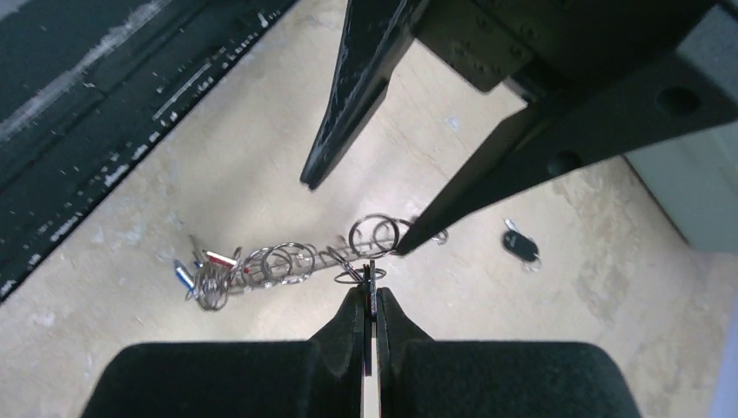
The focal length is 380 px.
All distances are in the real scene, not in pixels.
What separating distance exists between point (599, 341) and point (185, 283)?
0.435 metres

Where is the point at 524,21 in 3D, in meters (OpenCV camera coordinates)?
(0.043, -0.056, 0.110)

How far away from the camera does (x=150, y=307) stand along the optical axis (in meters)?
0.259

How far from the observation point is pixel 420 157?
0.362 metres

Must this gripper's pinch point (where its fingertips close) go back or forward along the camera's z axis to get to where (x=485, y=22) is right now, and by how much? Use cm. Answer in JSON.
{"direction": "back", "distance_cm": 2.6}

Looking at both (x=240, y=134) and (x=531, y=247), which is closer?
(x=240, y=134)

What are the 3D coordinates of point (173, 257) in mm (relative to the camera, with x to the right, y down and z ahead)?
(-145, 31, 268)

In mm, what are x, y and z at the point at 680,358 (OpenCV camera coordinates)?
(399, 188, 488)

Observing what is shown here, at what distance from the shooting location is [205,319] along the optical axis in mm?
272

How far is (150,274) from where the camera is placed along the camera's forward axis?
262 mm

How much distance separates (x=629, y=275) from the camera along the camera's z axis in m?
0.465

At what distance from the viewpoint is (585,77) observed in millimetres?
111

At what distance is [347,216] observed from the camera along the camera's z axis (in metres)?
0.325

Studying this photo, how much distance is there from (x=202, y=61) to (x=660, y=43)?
29.6 centimetres

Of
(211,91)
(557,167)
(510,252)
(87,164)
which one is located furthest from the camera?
(510,252)

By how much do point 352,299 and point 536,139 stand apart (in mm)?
73

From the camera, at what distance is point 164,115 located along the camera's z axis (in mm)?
274

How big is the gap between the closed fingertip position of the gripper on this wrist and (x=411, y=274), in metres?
0.200

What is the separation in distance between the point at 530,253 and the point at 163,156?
0.351 m

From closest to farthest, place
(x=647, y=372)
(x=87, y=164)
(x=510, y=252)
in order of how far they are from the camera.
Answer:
(x=87, y=164) → (x=510, y=252) → (x=647, y=372)

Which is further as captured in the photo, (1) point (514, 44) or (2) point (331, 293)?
(2) point (331, 293)

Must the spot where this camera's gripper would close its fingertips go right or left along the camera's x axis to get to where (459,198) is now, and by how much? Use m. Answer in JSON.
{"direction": "right", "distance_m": 0.031}

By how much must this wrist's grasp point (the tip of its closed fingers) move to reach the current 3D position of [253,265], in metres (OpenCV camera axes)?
(-0.092, 0.013, 0.141)

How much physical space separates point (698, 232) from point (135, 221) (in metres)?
0.631

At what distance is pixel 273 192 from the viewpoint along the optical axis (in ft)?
0.992

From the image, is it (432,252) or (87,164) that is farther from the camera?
(432,252)

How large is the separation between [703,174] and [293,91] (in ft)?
1.489
